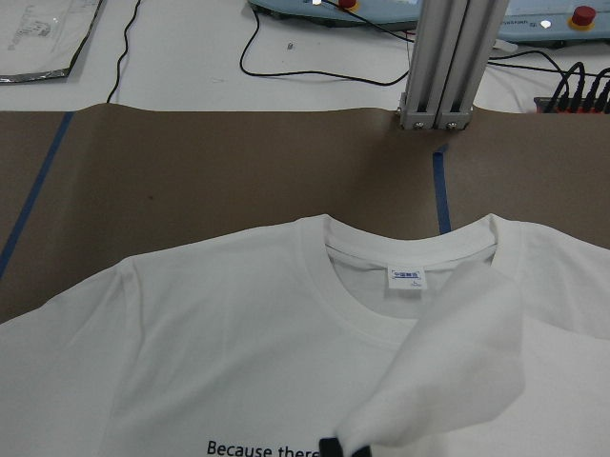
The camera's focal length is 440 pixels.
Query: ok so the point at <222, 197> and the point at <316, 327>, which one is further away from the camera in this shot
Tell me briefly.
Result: The more distant is the point at <222, 197>.
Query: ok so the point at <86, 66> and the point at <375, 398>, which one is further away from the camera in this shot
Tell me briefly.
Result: The more distant is the point at <86, 66>.
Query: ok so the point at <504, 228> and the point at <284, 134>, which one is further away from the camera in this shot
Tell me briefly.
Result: The more distant is the point at <284, 134>.
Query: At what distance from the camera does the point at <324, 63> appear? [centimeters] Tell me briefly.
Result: 67.9 cm from the camera.
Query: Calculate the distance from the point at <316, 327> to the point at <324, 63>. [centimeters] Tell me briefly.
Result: 46.6 cm
